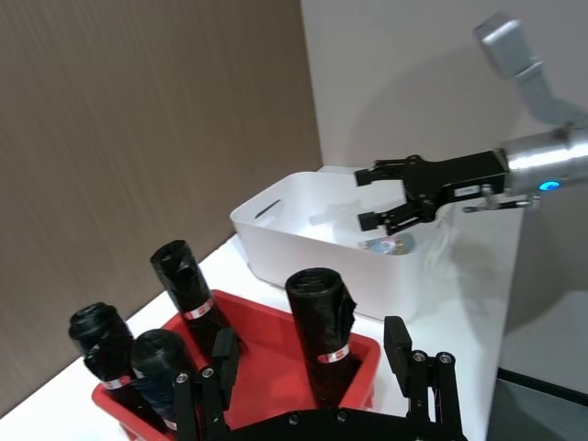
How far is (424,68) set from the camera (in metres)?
0.767

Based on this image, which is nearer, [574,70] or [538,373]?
[574,70]

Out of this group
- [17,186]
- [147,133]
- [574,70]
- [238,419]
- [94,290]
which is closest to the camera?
[238,419]

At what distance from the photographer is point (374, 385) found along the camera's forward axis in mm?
397

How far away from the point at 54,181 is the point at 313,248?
33.8cm

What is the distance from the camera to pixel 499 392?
1096 mm

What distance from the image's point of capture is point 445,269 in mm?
547

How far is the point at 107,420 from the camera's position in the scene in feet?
1.343

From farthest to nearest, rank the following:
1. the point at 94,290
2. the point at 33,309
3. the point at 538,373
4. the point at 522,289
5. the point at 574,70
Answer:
the point at 538,373
the point at 522,289
the point at 574,70
the point at 94,290
the point at 33,309

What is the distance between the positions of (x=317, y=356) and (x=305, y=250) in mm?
179

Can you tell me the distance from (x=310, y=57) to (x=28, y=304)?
29.91 inches

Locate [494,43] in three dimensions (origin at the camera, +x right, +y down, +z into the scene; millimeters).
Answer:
(153, -133, 275)

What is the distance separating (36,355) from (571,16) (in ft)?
3.181

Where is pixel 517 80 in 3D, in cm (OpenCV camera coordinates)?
(18.0, -11.0, 29.1)

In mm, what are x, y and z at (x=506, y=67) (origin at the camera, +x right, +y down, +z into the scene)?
(167, -118, 284)

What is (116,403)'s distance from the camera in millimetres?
336

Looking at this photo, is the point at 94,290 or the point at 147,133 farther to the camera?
the point at 147,133

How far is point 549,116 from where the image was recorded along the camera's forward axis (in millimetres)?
311

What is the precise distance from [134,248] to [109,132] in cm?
17.6

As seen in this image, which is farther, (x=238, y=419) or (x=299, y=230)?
(x=299, y=230)

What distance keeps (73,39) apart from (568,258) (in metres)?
1.031

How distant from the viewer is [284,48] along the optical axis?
2.642 feet

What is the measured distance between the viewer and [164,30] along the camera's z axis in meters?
0.555
